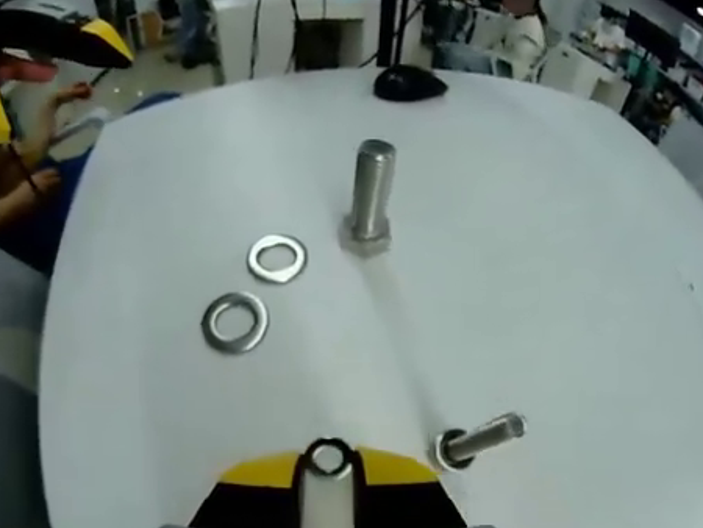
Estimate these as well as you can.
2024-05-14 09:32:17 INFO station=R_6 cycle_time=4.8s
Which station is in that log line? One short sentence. The station in the log line is R_6.
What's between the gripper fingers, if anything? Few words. A small metal ring
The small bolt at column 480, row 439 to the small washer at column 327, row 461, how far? Approx. 67 mm.
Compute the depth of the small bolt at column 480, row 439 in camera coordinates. Approx. 100 mm.
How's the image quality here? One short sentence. The image is somewhat soft and low-res, but the tabletop is evenly lit.
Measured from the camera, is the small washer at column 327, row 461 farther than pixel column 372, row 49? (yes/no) No.
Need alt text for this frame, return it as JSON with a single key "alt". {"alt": "Wrist-view of a white table with metal bolts and ring washers, with black and yellow gripper fingers at the bottom edge"}
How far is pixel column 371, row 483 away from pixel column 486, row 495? Approx. 84 mm.
